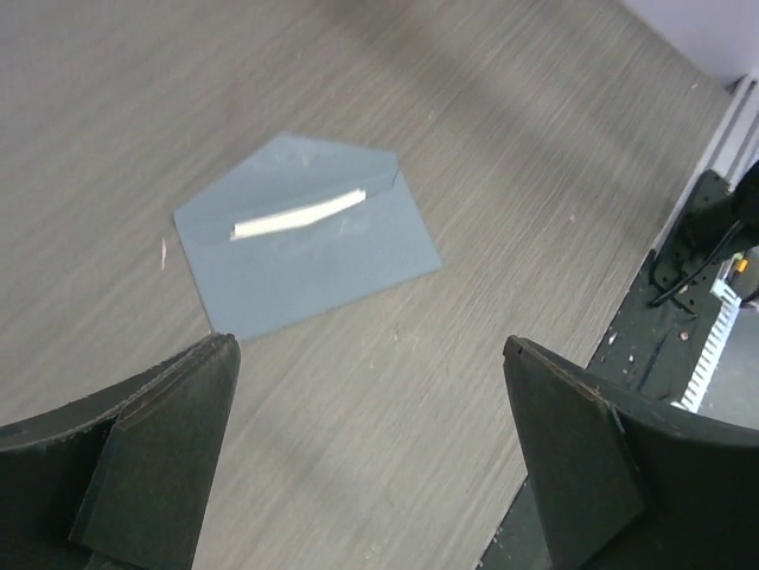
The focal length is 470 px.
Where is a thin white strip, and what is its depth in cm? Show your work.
Location: (297, 216)
Edges: (230, 236), (365, 197)
Apparent span = √((365 - 230)² + (236 - 197)²) = 141 px
True span ≈ 13.3 cm
Distance from the camera = focal length × true span / apparent span = 470 × 13.3 / 141 = 44.3 cm
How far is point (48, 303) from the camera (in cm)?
36.3
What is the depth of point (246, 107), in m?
0.454
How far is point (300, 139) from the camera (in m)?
0.458
